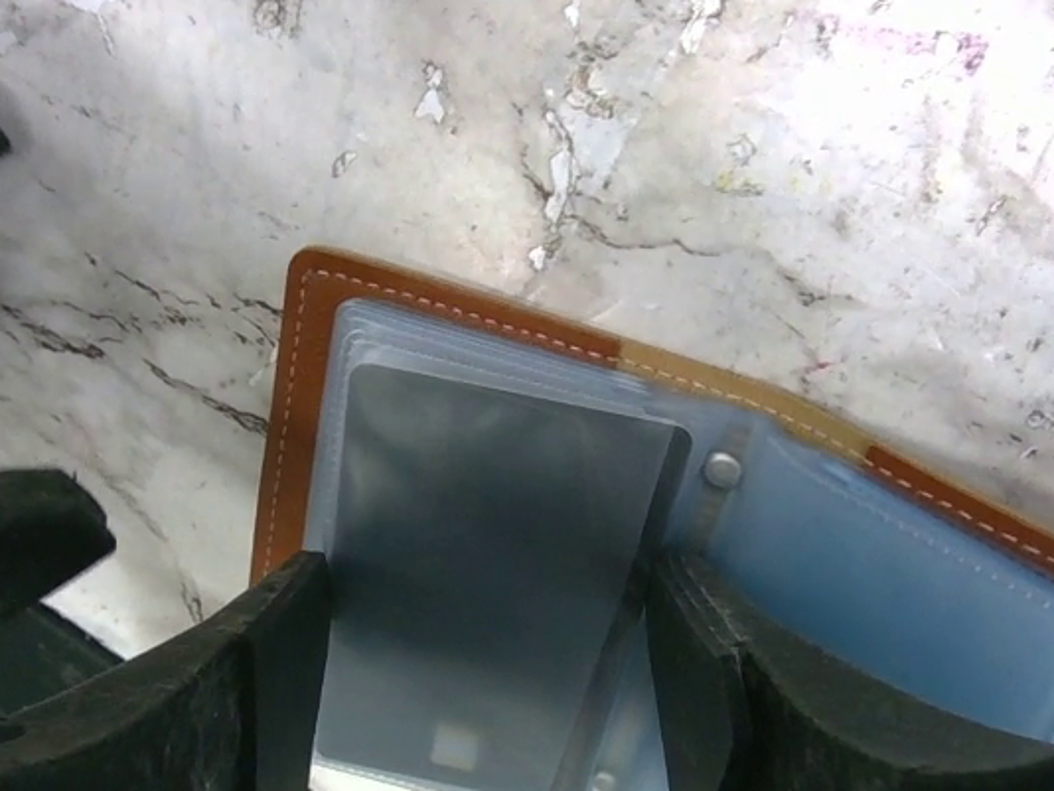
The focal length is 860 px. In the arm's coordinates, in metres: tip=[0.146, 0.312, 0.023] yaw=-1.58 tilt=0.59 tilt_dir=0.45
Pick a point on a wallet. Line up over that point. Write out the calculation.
Wallet: at (512, 452)
Where the gripper would land: (494, 568)
Error right in the picture ≈ 0.005 m
Error up in the picture ≈ 0.024 m
Picture right, in the arm's axes = (cos(yaw), sin(yaw)) = (cos(-1.58), sin(-1.58)) = (-0.009, -1.000)
Picture up, in the arm's axes = (-sin(yaw), cos(yaw)) = (1.000, -0.009)
Move = error right × picture right + error up × picture up = 0.005 × (-0.009, -1.000) + 0.024 × (1.000, -0.009) = (0.024, -0.005) m
New position = tip + move = (0.146, 0.312) + (0.024, -0.005) = (0.170, 0.307) m
Distance to move = √(0.024² + (-0.005)²) = 0.025 m
Lined up to begin with (within 0.02 m)? 0.025 ≥ 0.02, so no
